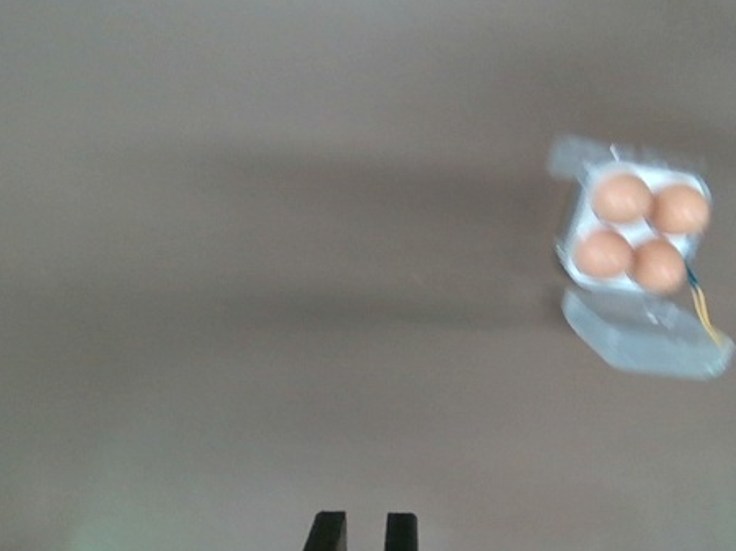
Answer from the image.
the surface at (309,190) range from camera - 47.7 centimeters.
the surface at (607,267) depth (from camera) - 48.5 centimeters.
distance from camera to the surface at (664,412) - 59.1 centimeters.
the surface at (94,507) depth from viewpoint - 58.3 centimeters.
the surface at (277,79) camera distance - 44.4 centimeters.
